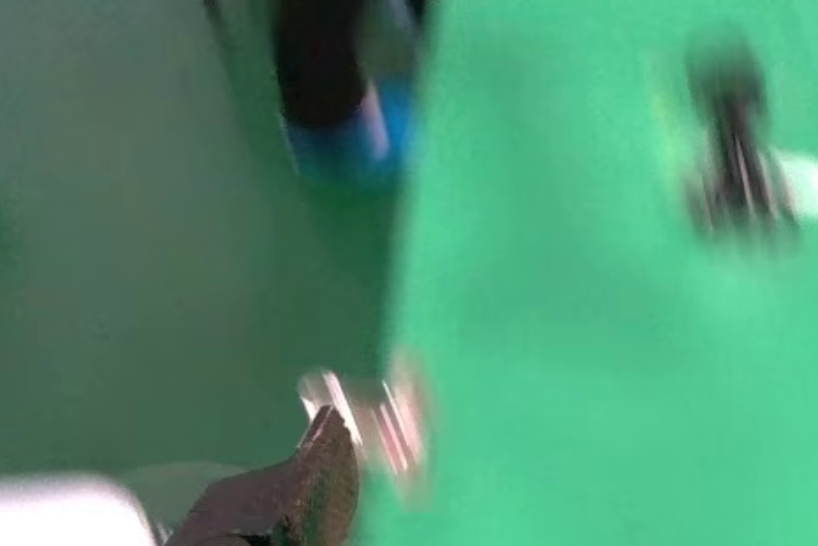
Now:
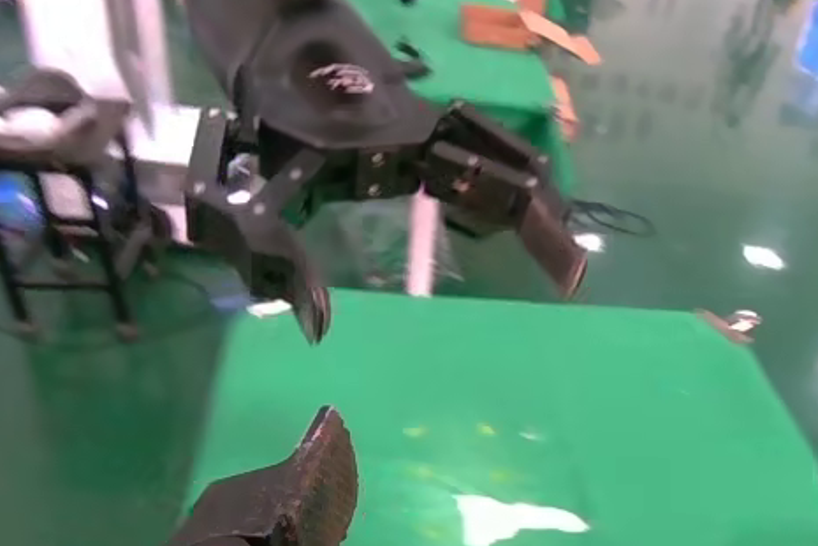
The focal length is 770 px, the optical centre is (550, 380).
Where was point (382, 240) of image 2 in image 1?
out of view
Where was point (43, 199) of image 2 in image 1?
out of view
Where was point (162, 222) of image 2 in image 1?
out of view
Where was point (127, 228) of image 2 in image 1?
out of view
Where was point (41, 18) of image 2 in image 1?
out of view
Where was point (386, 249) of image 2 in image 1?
out of view
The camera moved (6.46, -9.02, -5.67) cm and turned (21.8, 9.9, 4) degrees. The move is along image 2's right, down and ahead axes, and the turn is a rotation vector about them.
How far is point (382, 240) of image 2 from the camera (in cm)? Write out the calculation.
In image 1: out of view, so can't triangulate
Depth by eye: about 228.1 cm
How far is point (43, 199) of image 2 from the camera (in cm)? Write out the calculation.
In image 1: out of view, so can't triangulate
Depth by eye: about 175.5 cm
